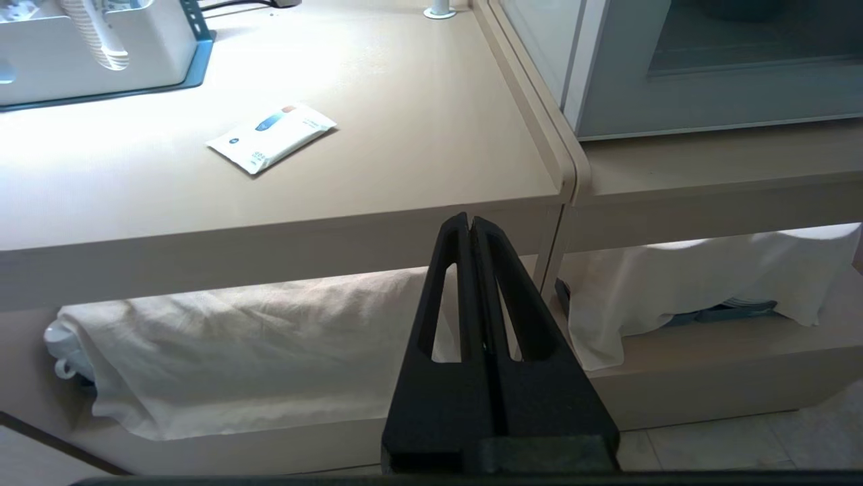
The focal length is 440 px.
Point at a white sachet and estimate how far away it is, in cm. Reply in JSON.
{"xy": [265, 139], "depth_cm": 51.4}
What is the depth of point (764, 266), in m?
0.77
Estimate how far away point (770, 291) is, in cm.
83.1
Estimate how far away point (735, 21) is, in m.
0.41
